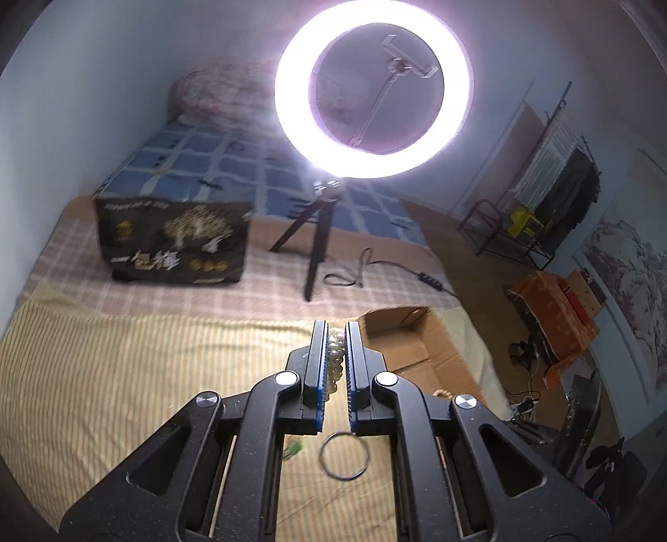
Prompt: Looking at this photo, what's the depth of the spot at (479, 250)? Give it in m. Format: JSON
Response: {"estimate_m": 1.785}

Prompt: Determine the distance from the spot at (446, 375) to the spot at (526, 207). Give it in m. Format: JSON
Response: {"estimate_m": 2.161}

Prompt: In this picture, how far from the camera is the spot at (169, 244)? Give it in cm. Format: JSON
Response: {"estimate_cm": 30.9}

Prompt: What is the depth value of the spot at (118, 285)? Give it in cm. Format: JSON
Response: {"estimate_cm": 29.5}

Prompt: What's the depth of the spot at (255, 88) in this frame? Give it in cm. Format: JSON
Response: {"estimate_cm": 79.8}

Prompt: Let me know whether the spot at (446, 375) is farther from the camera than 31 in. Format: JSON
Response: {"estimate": false}

